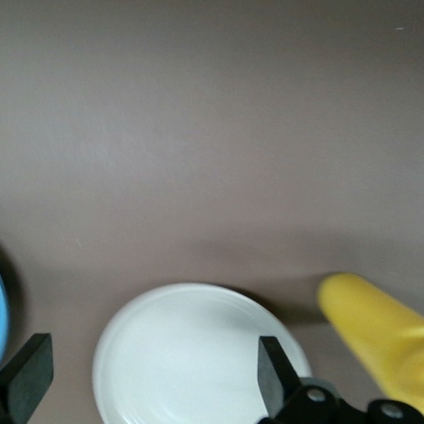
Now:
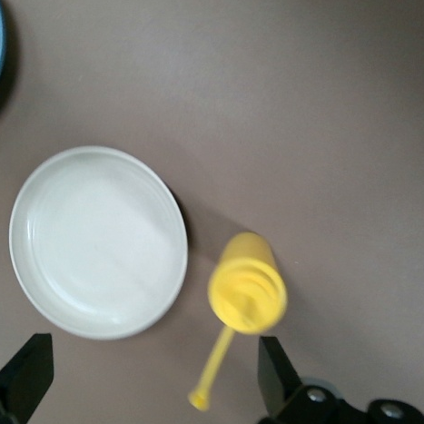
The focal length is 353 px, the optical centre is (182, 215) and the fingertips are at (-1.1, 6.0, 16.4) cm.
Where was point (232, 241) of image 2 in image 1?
[321, 293]
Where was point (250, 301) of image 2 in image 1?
out of view
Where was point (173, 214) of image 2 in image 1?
[251, 308]
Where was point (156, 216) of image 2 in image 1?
[236, 320]
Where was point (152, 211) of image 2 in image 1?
[229, 318]
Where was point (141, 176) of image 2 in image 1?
[201, 296]
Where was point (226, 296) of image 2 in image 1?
[419, 391]
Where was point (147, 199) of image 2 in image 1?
[218, 311]
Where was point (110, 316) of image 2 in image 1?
out of view
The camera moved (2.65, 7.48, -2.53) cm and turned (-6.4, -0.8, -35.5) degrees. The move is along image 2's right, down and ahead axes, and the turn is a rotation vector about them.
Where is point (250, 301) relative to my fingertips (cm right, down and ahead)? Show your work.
Same point in image 1: out of view, so can't triangulate
Estimated depth ≈ 21.0 cm
Right of the camera = (x − centre x) × depth / focal length = (250 − 182) × 21.0 / 353 = 4.0 cm
Down from the camera = (y − centre y) × depth / focal length = (301 − 215) × 21.0 / 353 = 5.1 cm
Offset = (right, down, depth) − fingertips = (4.0, 5.1, 21.0) − (-1.1, 6.0, 16.4) = (5.1, -0.9, 4.6) cm
Would closing now pinch that exact spot? no
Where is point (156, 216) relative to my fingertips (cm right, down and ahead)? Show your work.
Same point in image 1: (236, 320)
Lens distortion: small
With the camera's turn undone = (236, 320) rotated by (6.4, 0.8, 35.5) degrees = (182, 294)
Parallax in y = 294 − 216 = 78 px
Pixels from centre = 294 − 215 = 79 px
Depth = (focal length × move down − pixels from centre × move ahead) / parallax = (353 × 7.48 − 79 × (-2.53)) / 78 = (2640.44 − (-199.87)) / 78 = 2840.31 / 78 = 36.4 cm
Right of the camera = (x − centre x) × depth / focal length = (156 − 182) × 36.4 / 353 = -2.7 cm
Down from the camera = (y − centre y) × depth / focal length = (216 − 215) × 36.4 / 353 = 0.1 cm
Offset = (right, down, depth) − fingertips = (-2.7, 0.1, 36.4) − (-1.1, 6.0, 16.4) = (-1.6, -5.9, 20.0) cm
Would closing now pinch that exact spot? no
